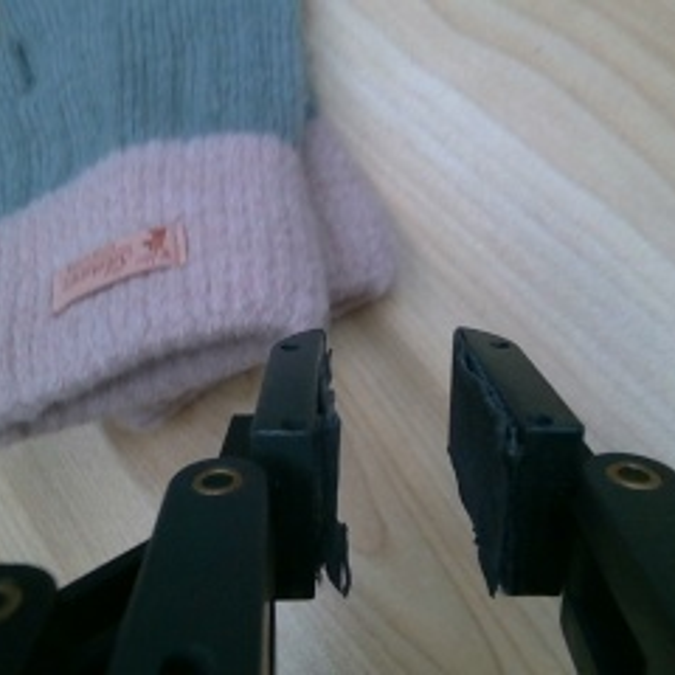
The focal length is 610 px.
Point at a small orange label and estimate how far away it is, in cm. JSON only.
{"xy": [122, 265], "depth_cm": 12.9}
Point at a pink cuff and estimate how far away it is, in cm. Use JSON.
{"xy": [153, 302], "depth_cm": 12.5}
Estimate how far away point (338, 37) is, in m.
0.179
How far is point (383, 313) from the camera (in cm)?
15.6
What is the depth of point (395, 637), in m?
0.136
